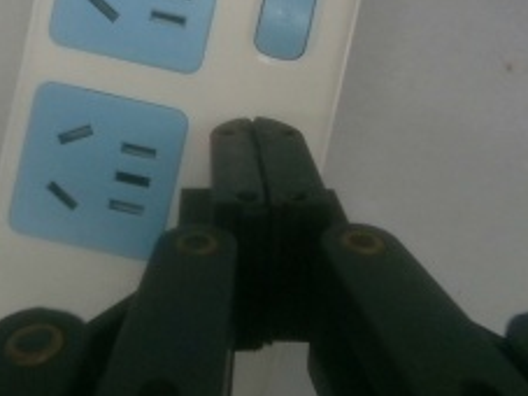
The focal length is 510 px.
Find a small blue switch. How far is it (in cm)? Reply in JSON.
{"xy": [280, 36], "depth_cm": 11.1}
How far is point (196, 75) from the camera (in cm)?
11.0
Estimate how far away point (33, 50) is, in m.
0.110
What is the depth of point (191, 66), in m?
0.110
